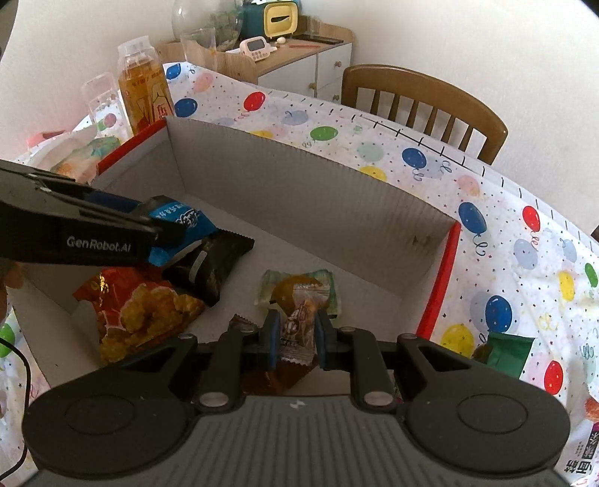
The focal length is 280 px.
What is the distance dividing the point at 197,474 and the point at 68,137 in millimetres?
369

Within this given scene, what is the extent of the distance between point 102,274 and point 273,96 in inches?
15.79

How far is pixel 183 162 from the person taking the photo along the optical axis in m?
0.268

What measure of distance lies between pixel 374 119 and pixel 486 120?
0.340 m

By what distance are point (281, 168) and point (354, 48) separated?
3.165 ft

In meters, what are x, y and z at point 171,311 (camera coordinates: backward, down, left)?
(-0.196, 0.046, 0.095)

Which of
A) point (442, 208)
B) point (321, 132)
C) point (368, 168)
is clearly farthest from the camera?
point (321, 132)

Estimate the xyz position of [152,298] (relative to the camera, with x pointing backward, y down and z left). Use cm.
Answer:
(-18.4, 3.5, 10.4)

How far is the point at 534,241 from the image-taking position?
0.917 feet

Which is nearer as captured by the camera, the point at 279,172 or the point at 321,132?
the point at 279,172

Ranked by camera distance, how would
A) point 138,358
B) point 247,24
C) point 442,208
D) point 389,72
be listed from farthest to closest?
1. point 247,24
2. point 389,72
3. point 442,208
4. point 138,358

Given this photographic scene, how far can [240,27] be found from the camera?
0.628m

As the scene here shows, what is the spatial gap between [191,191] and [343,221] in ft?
0.608

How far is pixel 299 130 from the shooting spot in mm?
398

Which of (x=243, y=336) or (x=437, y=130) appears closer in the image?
(x=243, y=336)

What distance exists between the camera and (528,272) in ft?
0.828

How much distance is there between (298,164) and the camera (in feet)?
0.652

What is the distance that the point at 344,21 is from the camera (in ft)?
2.523

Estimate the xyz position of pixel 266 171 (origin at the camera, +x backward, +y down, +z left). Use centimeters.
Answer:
(-22.0, -6.4, 2.4)

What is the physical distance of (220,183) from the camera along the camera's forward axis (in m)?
0.263

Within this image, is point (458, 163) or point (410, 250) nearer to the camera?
point (410, 250)

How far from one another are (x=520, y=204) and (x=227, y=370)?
1.464 ft

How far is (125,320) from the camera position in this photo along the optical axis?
0.167 m
